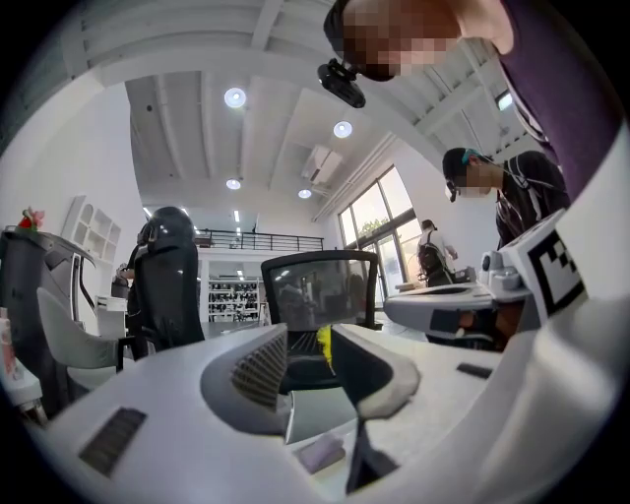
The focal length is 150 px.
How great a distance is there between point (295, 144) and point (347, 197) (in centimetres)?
280.3

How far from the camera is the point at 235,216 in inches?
218.55

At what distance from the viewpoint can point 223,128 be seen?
343.0 cm

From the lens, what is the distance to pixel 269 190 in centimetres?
608.4

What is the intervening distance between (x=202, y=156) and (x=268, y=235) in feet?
12.889

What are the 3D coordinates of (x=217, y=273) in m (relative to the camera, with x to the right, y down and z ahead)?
(-3.636, 0.780, 4.954)

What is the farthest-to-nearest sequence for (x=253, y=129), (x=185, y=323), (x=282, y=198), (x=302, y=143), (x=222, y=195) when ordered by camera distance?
(x=282, y=198)
(x=222, y=195)
(x=302, y=143)
(x=253, y=129)
(x=185, y=323)

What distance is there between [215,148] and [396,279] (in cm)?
737.0

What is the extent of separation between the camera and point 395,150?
146.68 inches

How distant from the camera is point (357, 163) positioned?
463.0 cm

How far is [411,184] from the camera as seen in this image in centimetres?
330.9

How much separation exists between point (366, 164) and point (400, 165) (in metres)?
1.106

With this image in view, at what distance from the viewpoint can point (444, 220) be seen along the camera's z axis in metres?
2.633

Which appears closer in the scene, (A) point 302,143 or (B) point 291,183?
(A) point 302,143

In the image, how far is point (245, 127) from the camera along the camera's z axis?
3.483m

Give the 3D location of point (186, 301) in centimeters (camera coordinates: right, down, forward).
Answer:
(-39.2, 15.2, 36.1)

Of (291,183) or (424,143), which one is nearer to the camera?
(424,143)
